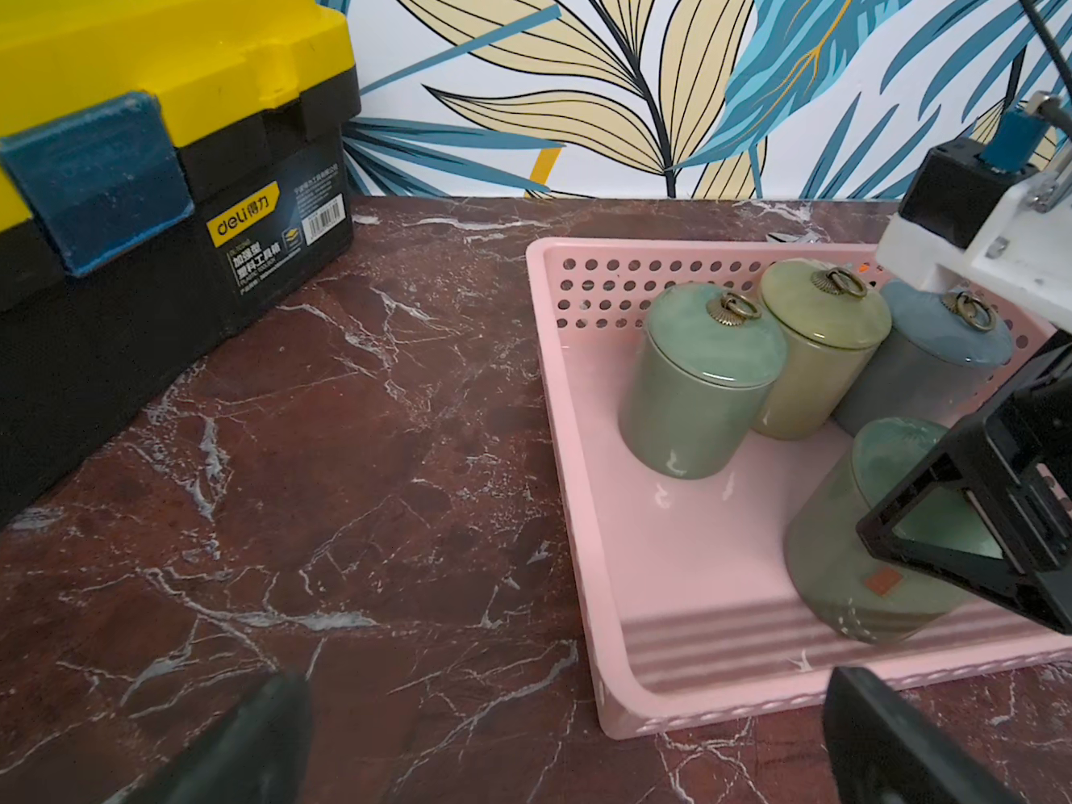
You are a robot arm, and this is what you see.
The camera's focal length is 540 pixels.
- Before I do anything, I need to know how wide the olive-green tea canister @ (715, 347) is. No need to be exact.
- 0.07 metres
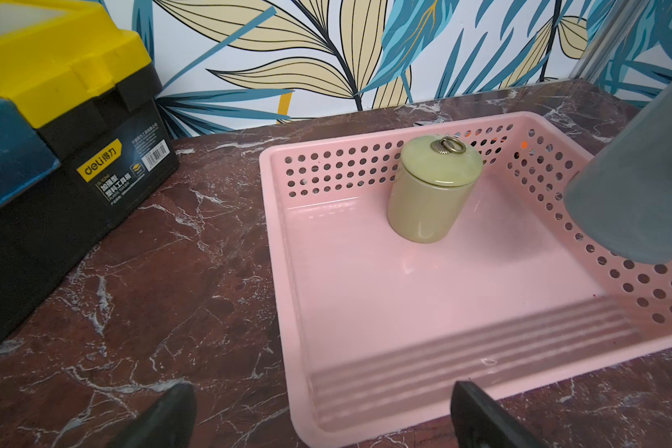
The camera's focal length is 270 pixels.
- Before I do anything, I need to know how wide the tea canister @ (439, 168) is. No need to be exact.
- 0.07 metres
